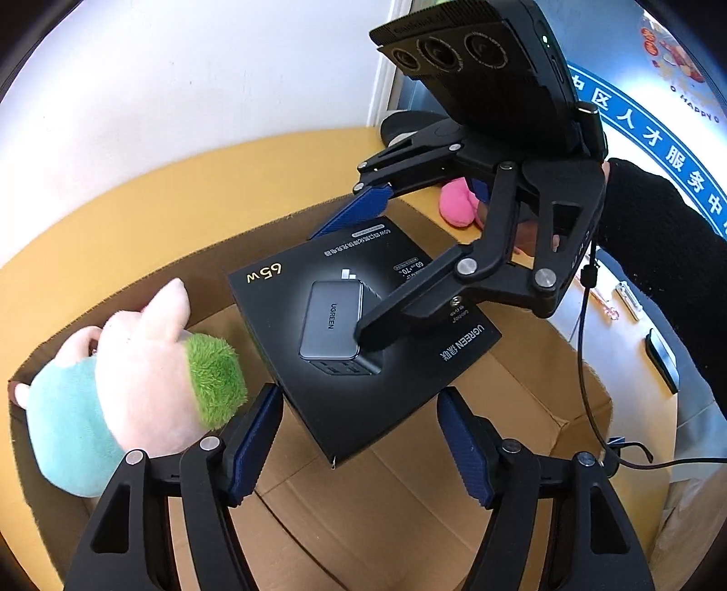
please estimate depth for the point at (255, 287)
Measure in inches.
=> 5.6
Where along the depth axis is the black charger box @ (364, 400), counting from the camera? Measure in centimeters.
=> 11.9
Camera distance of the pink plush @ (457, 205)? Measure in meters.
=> 0.436
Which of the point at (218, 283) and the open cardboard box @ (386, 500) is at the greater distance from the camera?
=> point at (218, 283)
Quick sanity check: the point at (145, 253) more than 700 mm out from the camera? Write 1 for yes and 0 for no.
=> 0
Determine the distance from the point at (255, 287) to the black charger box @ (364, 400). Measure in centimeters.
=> 8.1
